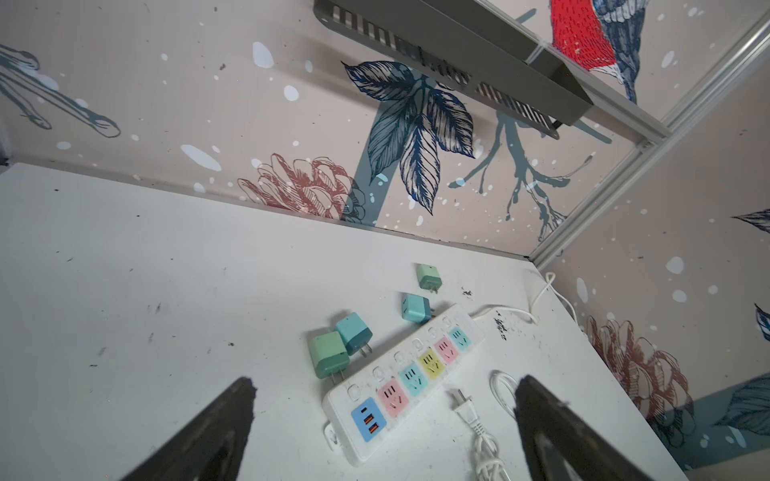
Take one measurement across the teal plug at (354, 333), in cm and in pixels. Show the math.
True span ≈ 5.9 cm
Opposite edges: (346, 317), (365, 355)
Span in pixels = √((365 - 346)² + (355 - 317)²) = 42 px
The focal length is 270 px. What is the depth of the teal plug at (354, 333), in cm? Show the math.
Depth = focal length × true span / span in pixels = 270 × 5.9 / 42 = 37.9 cm
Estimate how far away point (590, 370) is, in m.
0.593
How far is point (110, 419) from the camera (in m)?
0.256
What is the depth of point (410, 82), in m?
0.488
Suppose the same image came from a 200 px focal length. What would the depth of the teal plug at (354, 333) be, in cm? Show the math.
Depth = focal length × true span / span in pixels = 200 × 5.9 / 42 = 28.1 cm
